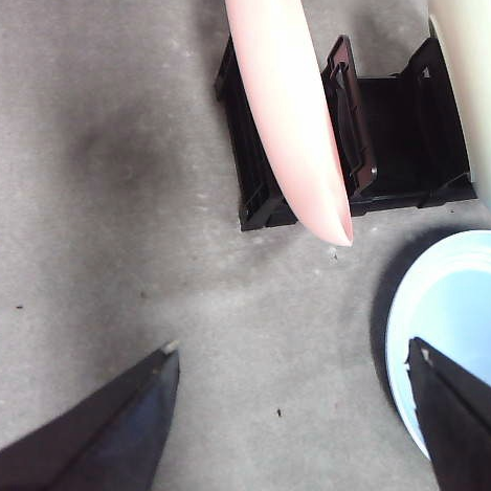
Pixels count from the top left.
Seen from the camera, the blue plate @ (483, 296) lies at a depth of 15.8 inches.
As shown by the wrist cam, the gripper reaches the black rack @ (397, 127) in aim by moving up.
Taken left-right from the claw, the blue plate is located 6.2 inches to the right.
To grasp the black rack, the jaws have to slide right.
In the pointing direction, the distance still to close between the jaws and the black rack is 12.4 inches.
